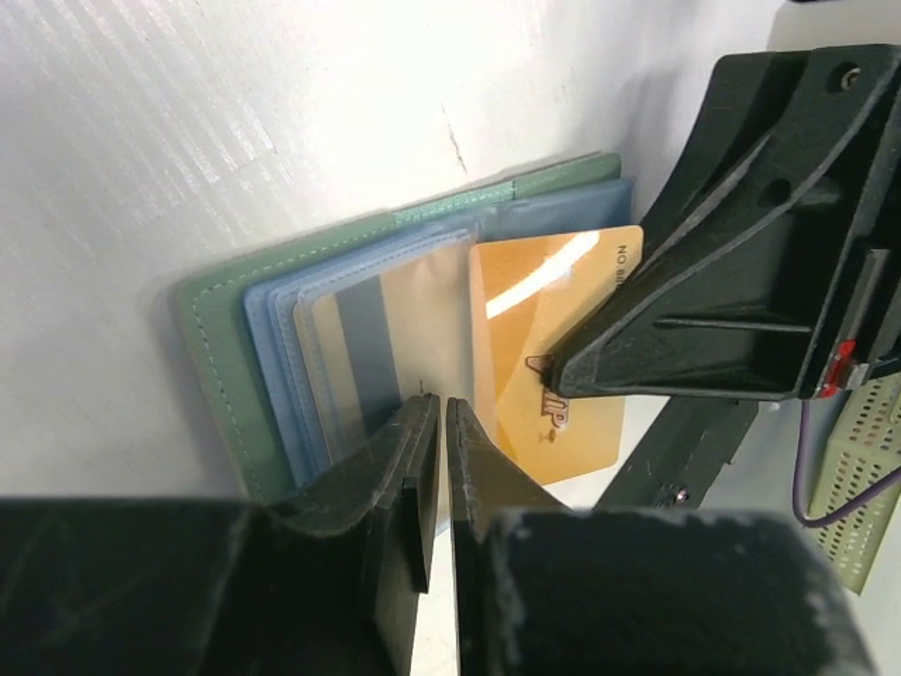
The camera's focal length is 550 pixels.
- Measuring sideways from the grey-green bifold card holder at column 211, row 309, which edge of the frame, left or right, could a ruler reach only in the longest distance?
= right
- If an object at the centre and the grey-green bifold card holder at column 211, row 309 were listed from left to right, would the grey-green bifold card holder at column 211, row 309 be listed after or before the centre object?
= before
